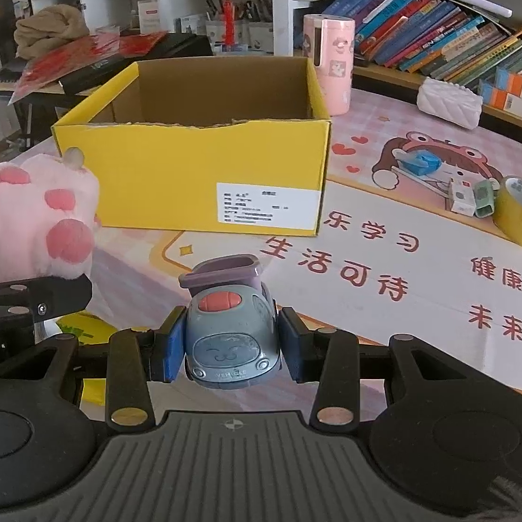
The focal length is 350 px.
Would shifting the toy car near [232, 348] a little to the left in the picture bring it closer to the pink cylinder near [328, 35] there?
=> no
Which direction, left or right, should a viewer glance to move from the pink cylinder near [328, 35] over to the white quilted pouch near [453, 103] in this picture?
=> right
Were the photo printed and hung upside down on a wall, which of the toy car or the white quilted pouch would be seen nearer the ceiling?
=> the toy car
To bring the white quilted pouch to the middle of the view, should the viewport pan left or right?
=> right
If the robot collected items in top-down order as shown in the photo, which of the toy car or the pink cylinder near [328, 35] would be collected earlier?
=> the pink cylinder
If the lens is focused on the white quilted pouch, should I tell the photographer to turn the focus farther or nearer to sharpen the toy car?
=> nearer
